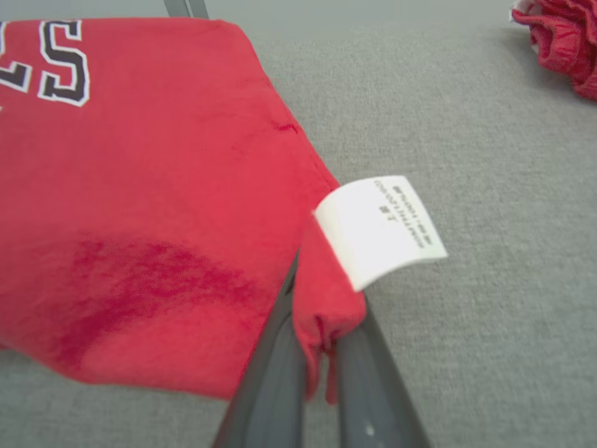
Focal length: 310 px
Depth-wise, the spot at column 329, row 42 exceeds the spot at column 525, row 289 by 16 centimetres.
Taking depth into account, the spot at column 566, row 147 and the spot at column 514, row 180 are 5 centimetres apart.
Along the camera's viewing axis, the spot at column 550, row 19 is 20 centimetres out.
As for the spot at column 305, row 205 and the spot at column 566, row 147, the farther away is the spot at column 566, row 147.
